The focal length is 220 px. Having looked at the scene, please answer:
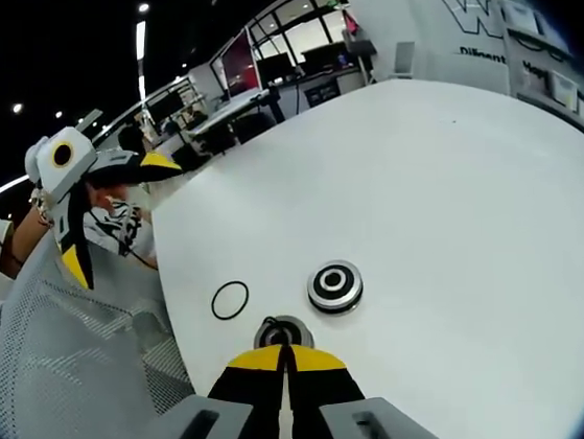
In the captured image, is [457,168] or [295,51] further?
[295,51]

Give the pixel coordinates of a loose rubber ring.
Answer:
[230,300]

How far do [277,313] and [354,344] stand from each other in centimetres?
7.1

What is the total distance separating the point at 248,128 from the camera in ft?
7.794

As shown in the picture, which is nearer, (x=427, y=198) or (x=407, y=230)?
(x=407, y=230)

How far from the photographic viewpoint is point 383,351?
12.2 centimetres

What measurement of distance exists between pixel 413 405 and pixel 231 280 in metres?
0.203

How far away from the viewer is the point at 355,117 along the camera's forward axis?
49.4 cm

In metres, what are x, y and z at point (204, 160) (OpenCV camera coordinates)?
(-1.504, -1.041, 3.521)

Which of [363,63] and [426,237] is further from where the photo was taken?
[363,63]

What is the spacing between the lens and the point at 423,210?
0.668 feet

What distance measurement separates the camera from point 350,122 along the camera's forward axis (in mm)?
469

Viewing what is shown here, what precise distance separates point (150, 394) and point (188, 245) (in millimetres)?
220

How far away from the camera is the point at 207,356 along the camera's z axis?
0.158m

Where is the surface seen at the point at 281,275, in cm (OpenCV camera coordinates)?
(-1.0, 5.3, 20.5)

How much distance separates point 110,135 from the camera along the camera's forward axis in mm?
3552

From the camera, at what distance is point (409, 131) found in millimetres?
356

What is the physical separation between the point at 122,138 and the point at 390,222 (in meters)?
4.062
